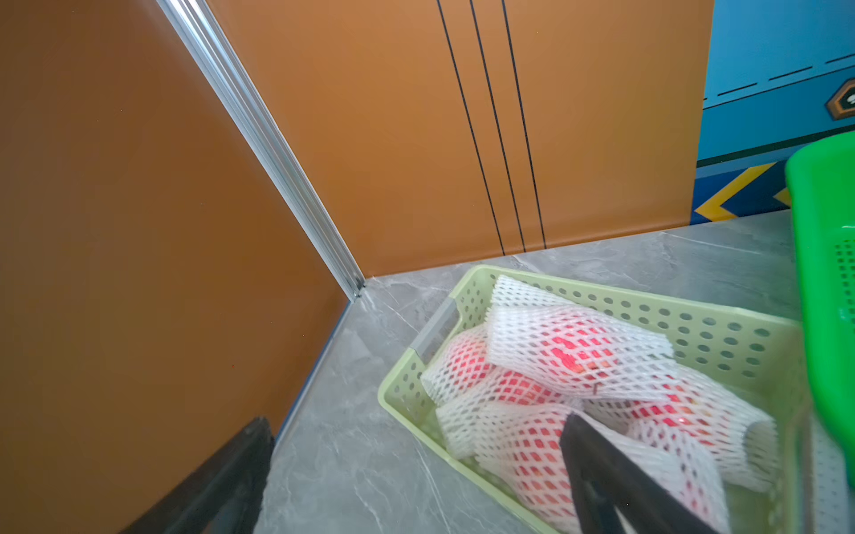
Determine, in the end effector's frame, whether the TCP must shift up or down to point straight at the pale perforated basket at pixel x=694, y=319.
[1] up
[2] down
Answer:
2
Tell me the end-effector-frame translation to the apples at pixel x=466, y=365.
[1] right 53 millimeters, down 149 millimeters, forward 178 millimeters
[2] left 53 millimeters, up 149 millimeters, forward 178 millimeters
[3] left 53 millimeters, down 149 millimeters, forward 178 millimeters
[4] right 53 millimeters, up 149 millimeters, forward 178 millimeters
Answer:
1
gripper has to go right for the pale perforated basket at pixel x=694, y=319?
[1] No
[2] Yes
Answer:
2
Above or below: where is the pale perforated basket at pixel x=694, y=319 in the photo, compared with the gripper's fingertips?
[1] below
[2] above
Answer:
2
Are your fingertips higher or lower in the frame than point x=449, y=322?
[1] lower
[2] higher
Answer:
1
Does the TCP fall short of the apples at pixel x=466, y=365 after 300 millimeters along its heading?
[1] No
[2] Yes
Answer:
1
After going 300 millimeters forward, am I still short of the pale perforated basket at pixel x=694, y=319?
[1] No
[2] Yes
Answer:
1
